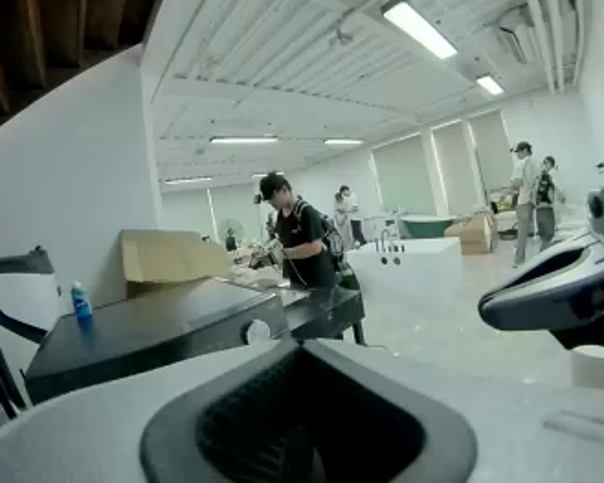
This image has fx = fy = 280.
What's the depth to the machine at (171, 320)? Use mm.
Approximately 652 millimetres.
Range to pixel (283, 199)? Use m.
Close to 1.94 metres.
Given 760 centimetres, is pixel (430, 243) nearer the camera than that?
yes
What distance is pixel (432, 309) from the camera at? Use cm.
It's about 295 centimetres away.
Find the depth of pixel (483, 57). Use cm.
The depth is 293 centimetres.
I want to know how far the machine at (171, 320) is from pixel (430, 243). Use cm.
They're about 350 centimetres apart.
